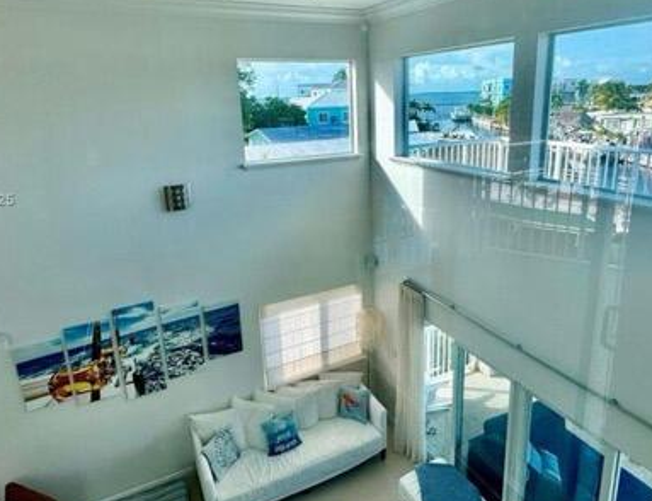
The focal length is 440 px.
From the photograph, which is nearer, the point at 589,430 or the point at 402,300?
the point at 589,430

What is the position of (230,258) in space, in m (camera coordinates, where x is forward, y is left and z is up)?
(4.33, 0.92, -0.05)

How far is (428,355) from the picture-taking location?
414cm

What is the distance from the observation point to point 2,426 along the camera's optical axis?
3.83 metres

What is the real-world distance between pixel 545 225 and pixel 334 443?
2.60m

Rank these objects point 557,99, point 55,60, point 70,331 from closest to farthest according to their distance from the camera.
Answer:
point 557,99 → point 55,60 → point 70,331

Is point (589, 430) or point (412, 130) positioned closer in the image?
point (589, 430)

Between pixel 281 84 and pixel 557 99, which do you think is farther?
pixel 281 84

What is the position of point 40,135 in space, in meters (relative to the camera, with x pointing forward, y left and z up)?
(3.36, 2.19, 0.90)

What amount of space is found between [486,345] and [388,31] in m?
2.94

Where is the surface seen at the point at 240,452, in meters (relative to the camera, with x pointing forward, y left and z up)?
(4.27, 0.77, -1.80)

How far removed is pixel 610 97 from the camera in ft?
7.73

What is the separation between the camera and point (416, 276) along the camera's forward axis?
13.9 feet

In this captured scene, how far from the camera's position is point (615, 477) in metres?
2.65

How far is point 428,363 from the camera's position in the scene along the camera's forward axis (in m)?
4.14

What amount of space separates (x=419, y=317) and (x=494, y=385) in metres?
0.96

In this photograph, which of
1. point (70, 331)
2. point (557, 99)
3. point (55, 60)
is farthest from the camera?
point (70, 331)

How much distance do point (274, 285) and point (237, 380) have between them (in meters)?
1.02

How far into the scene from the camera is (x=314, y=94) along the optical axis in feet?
14.4

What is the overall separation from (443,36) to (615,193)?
187cm

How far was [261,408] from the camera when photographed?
446 centimetres

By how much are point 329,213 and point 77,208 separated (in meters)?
2.31

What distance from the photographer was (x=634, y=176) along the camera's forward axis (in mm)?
2330
